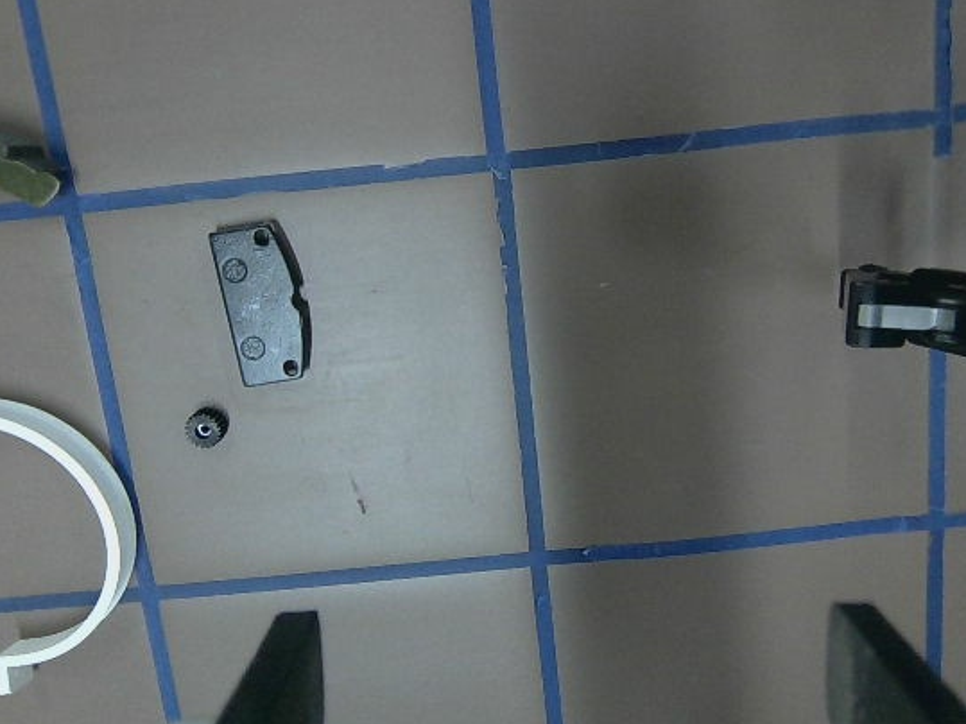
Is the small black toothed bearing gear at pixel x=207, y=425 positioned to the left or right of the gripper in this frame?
Easy: left.
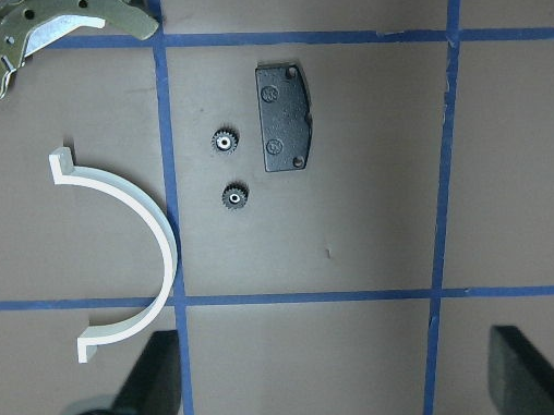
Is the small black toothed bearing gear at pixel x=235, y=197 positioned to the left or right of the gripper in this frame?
Easy: left.
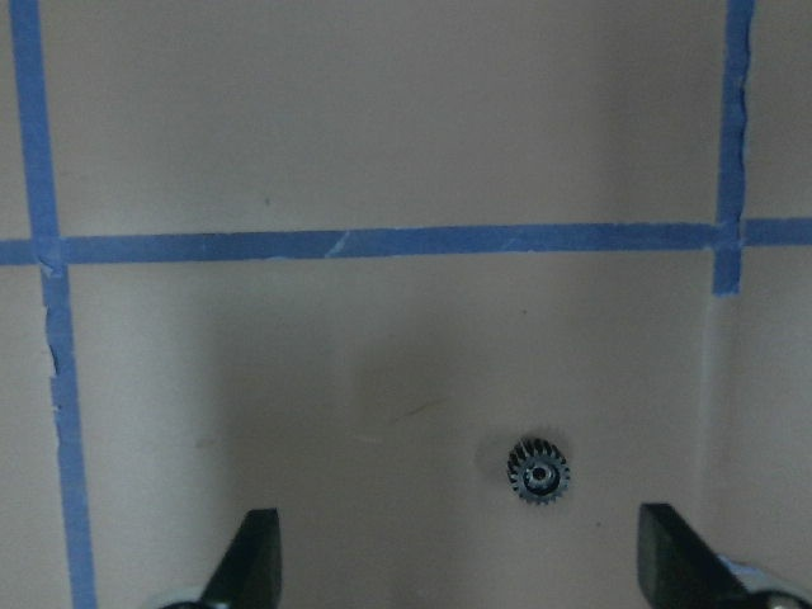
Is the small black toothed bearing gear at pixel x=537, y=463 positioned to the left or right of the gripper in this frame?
Easy: right.
